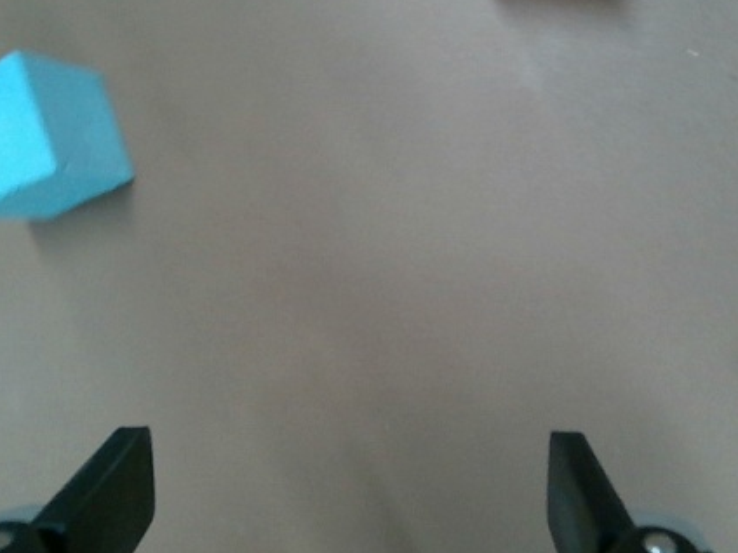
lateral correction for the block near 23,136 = left
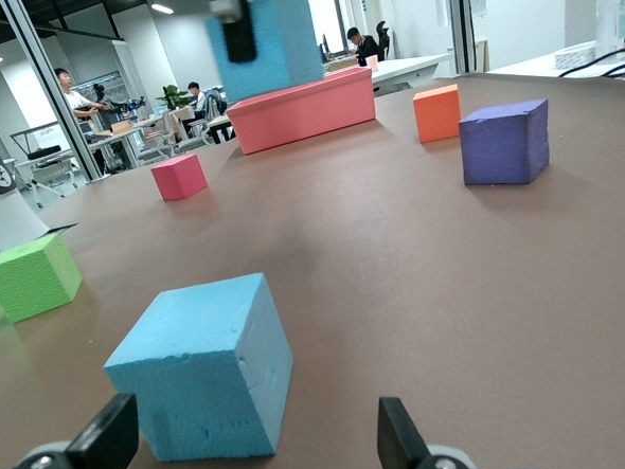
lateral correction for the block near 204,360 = left
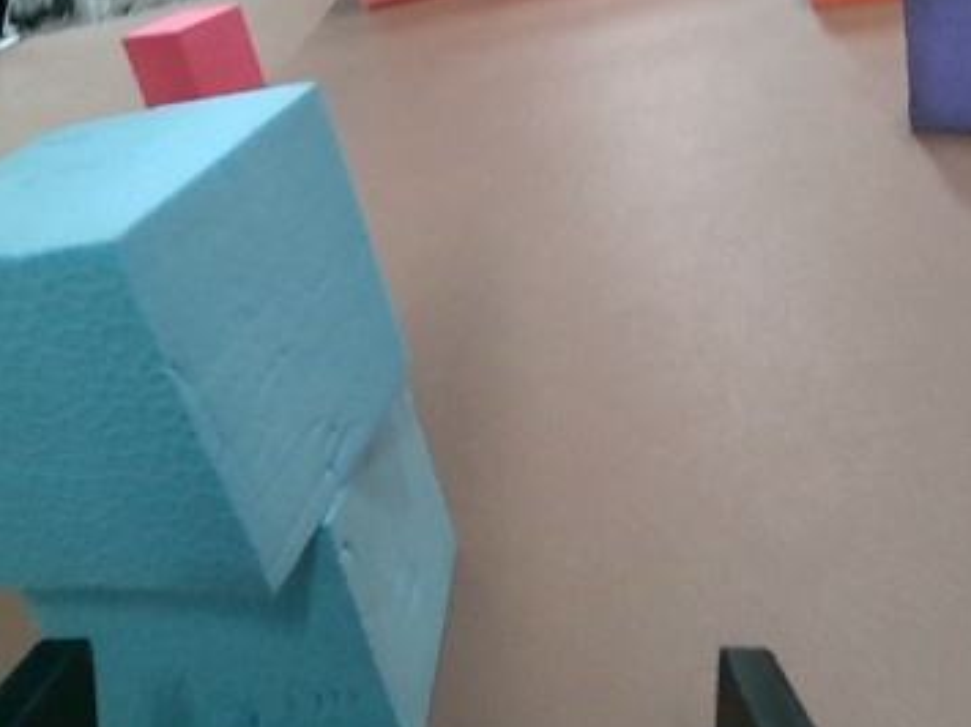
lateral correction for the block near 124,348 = left
